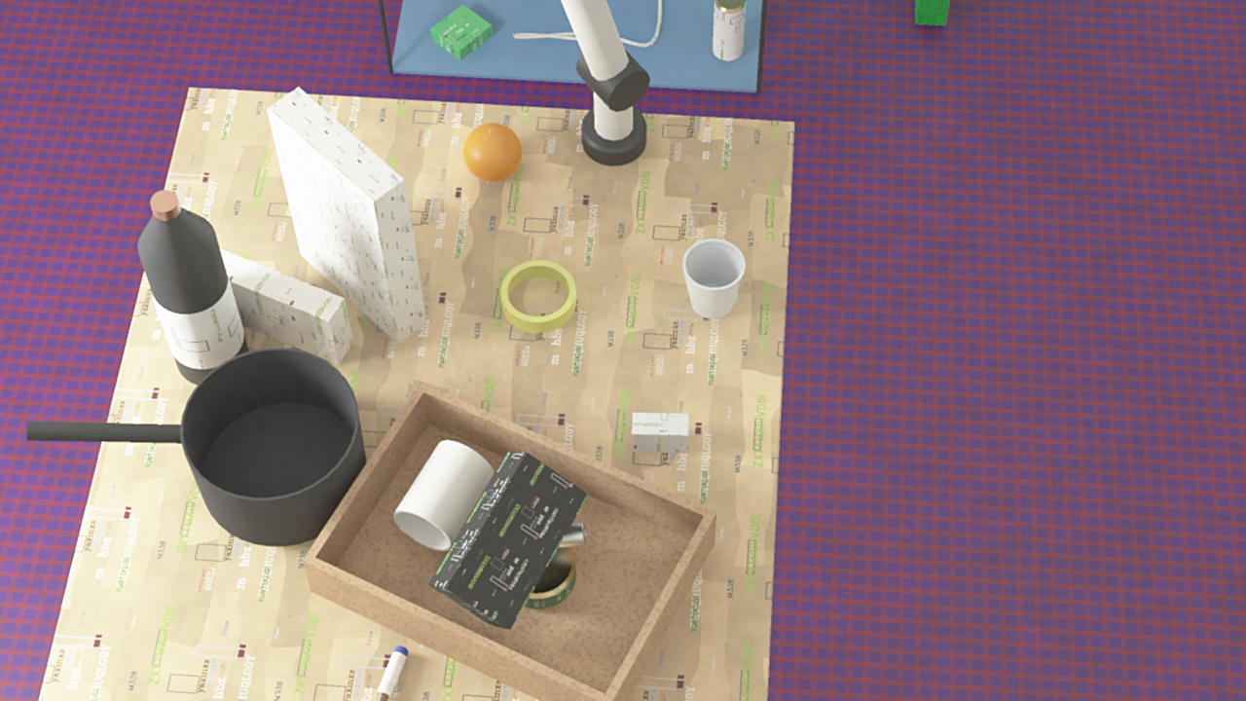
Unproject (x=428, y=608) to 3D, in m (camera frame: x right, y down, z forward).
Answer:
(-0.218, 0.290, 2.406)

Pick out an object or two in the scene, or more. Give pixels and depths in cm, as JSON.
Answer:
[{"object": "mug", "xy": [443, 496], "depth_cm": 238.6}, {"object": "box", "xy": [508, 539], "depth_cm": 231.0}]

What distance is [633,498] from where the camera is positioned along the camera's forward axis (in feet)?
7.987

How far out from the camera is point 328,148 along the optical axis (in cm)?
240.4

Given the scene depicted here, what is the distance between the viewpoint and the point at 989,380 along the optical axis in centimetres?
343.8

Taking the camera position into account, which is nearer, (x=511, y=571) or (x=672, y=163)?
(x=511, y=571)

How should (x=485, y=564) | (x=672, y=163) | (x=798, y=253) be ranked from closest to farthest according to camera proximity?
(x=485, y=564)
(x=672, y=163)
(x=798, y=253)

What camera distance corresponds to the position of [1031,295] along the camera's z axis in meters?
3.526

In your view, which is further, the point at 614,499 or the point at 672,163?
the point at 672,163

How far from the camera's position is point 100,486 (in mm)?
2499

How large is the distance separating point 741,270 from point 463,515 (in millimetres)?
459

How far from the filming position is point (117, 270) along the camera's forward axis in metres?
3.570

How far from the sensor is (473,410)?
246.3cm

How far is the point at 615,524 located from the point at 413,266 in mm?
384

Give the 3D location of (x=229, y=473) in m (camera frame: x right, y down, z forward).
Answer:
(-0.459, 0.143, 2.502)

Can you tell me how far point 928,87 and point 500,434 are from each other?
1568 mm

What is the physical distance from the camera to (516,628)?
239.2 centimetres

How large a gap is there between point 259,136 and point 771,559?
88.7cm
